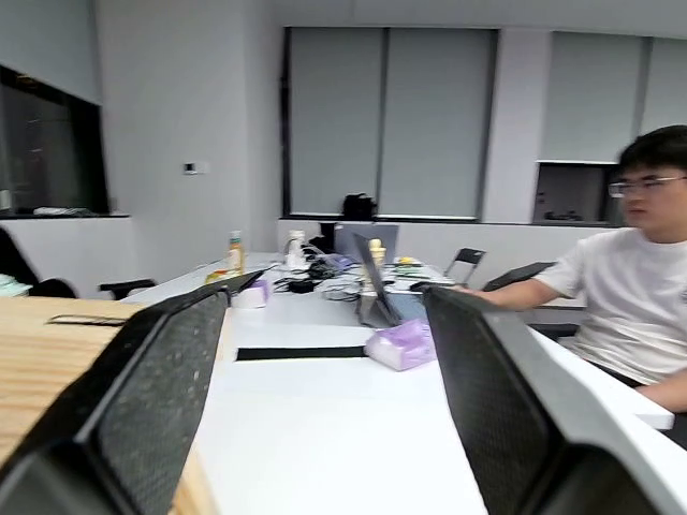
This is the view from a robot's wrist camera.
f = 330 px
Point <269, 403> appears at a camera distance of 48.7 cm.
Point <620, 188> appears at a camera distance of 86.9 cm.
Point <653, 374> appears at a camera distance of 86.1 cm.
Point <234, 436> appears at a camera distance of 41.5 cm.
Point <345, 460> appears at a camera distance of 38.0 cm.
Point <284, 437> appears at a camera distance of 41.6 cm.
